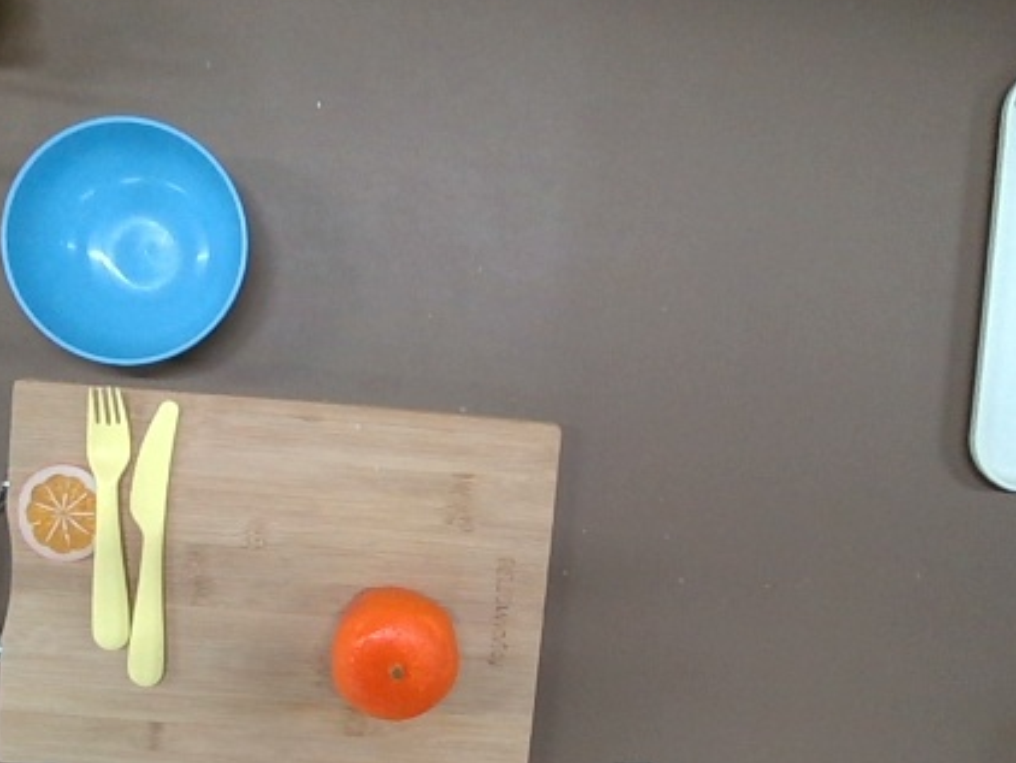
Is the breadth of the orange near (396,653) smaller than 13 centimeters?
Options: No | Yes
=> Yes
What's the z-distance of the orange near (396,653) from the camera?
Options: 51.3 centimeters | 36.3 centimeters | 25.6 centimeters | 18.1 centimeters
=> 51.3 centimeters
